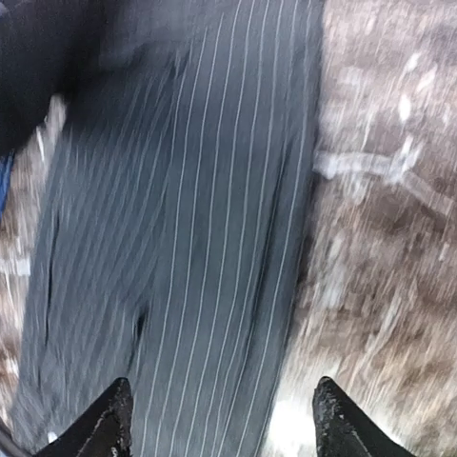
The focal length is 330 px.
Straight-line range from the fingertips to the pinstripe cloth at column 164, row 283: 13.5 cm.
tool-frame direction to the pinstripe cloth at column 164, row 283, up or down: Down.
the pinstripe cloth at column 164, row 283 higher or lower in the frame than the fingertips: Higher.
